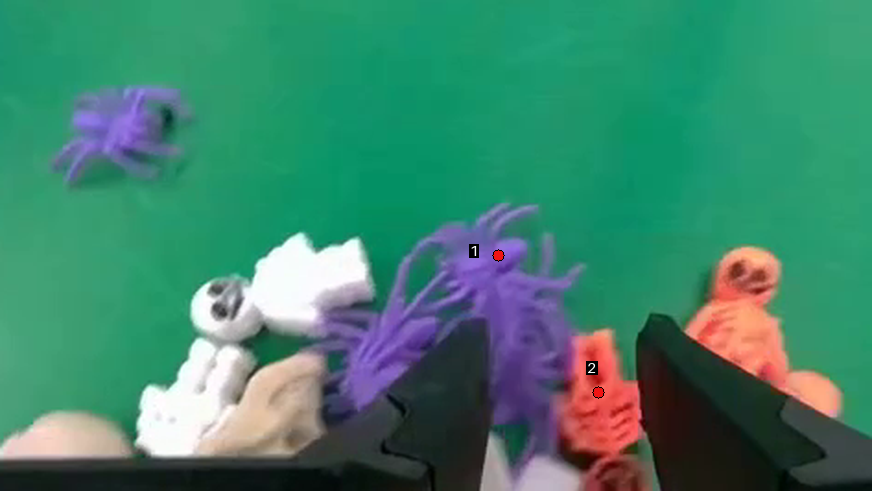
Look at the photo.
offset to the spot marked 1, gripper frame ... Left by 0.01 m, up by 0.00 m, forward by 0.03 m
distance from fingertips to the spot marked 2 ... 0.02 m
